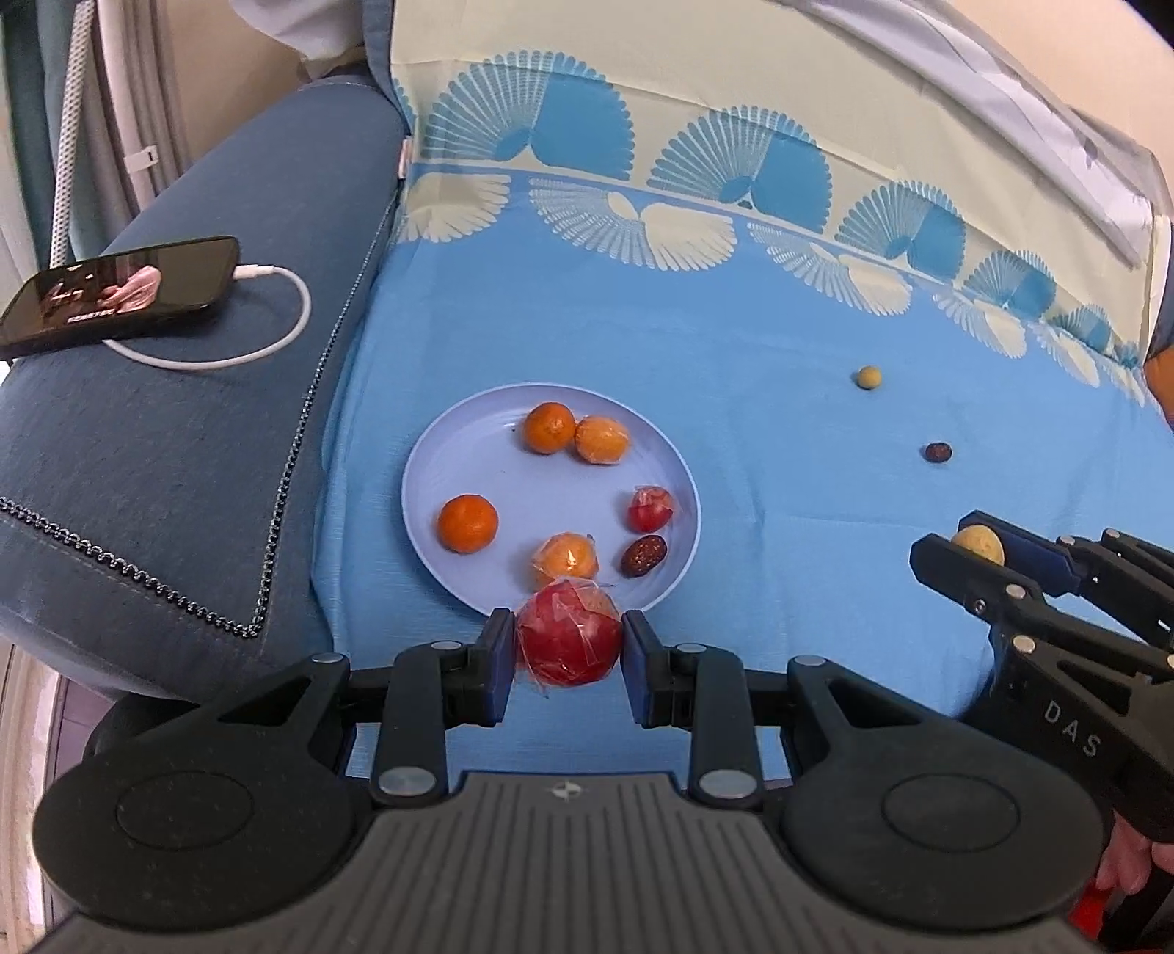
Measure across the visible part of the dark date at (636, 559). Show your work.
Physical size: about 3.5 cm
Edge pixels: (621, 571), (664, 539)
Apparent size = sqrt((664 - 621)^2 + (571 - 539)^2) = 54 px
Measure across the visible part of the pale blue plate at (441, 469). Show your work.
Physical size: about 20.0 cm
Edge pixels: (401, 503), (697, 492)
Apparent size = sqrt((697 - 401)^2 + (503 - 492)^2) = 296 px
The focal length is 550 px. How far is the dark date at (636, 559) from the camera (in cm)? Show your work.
Depth = focal length * physical size / apparent size = 550 * 3.5 / 54 = 35.6 cm
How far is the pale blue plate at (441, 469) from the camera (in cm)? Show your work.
Depth = focal length * physical size / apparent size = 550 * 20.0 / 296 = 37.2 cm
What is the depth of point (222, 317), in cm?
24.5
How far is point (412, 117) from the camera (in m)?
0.521
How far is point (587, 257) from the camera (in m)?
0.571
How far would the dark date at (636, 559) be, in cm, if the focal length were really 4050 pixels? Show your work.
Depth = focal length * physical size / apparent size = 4050 * 3.5 / 54 = 262.5 cm
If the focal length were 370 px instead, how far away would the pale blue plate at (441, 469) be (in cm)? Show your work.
Depth = focal length * physical size / apparent size = 370 * 20.0 / 296 = 25.0 cm
